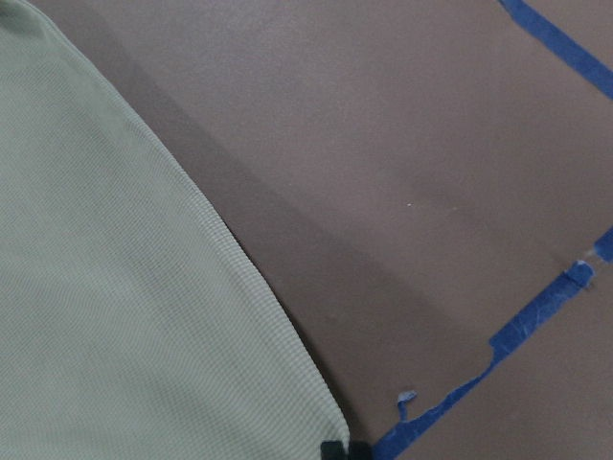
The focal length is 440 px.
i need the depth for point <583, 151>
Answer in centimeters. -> 19.6 cm
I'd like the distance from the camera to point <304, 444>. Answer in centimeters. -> 18.2 cm
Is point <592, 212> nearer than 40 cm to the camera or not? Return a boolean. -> true
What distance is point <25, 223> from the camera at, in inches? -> 9.7 in
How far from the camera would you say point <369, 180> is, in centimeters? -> 21.3 cm
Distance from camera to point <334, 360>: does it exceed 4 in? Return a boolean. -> true
